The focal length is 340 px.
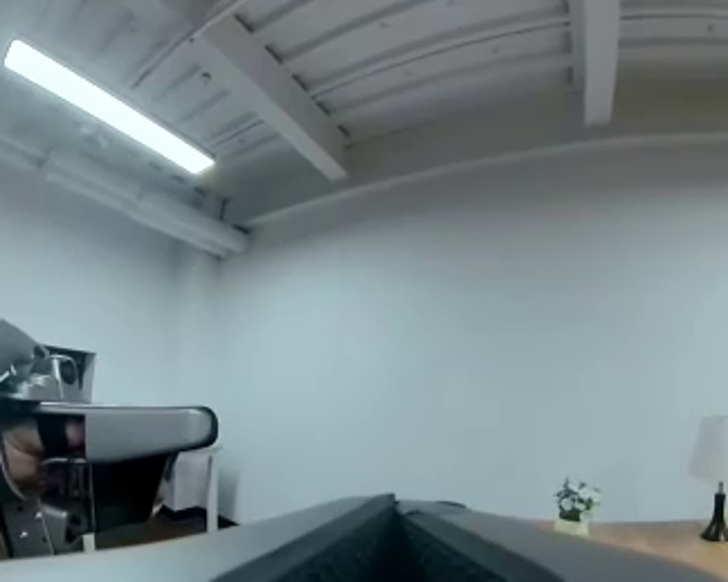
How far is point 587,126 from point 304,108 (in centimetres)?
149.6

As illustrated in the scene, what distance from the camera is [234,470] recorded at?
2193 millimetres

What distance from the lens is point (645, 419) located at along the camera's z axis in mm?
1110

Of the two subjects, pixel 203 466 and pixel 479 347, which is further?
pixel 203 466

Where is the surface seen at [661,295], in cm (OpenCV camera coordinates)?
(129.1, -1.0, 118.9)

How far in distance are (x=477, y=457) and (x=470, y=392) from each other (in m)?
0.318

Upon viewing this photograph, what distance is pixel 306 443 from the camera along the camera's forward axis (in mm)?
1956

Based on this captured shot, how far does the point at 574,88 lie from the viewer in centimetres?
153.6

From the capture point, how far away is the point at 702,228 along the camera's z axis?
1134 mm

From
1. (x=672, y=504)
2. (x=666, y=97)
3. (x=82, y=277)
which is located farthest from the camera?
(x=82, y=277)

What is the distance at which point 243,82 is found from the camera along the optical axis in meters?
1.477

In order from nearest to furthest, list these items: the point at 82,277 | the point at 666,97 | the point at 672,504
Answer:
the point at 672,504 < the point at 666,97 < the point at 82,277

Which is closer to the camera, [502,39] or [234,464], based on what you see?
[502,39]

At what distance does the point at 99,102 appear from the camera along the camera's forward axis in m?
1.194

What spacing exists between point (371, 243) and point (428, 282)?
18.07 inches

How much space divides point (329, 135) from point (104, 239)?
6.212 ft

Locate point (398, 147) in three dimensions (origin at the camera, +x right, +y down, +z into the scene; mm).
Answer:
(205, -887, 2040)

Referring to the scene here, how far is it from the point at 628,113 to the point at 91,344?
3.619 meters

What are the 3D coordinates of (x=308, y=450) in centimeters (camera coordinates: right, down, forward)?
(-34.6, 96.2, 193.4)

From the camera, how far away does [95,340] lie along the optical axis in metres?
2.204

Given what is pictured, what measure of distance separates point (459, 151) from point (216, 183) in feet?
6.620

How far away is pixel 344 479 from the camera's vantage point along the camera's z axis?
1767 millimetres

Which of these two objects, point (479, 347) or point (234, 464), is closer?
point (479, 347)
